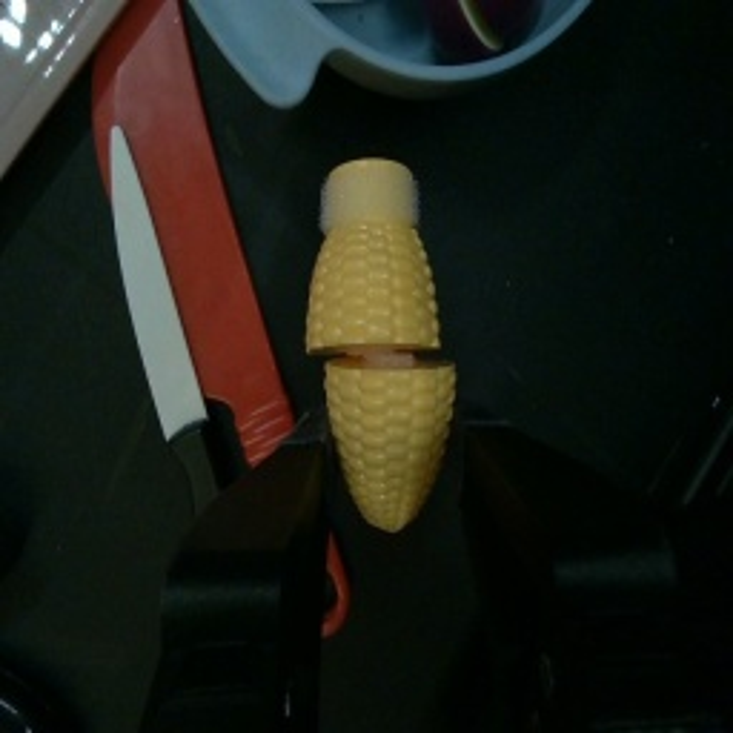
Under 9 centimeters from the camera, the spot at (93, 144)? no
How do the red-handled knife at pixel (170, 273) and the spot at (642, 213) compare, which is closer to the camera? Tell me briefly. Should be the red-handled knife at pixel (170, 273).
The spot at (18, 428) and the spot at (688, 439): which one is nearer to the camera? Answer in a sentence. The spot at (18, 428) is nearer the lens.
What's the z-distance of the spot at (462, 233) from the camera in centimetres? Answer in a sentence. It's roughly 18 centimeters from the lens.
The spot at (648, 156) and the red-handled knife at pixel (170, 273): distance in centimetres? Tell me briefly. About 19 centimeters.
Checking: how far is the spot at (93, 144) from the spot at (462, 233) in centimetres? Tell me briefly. Roughly 13 centimeters in a straight line.
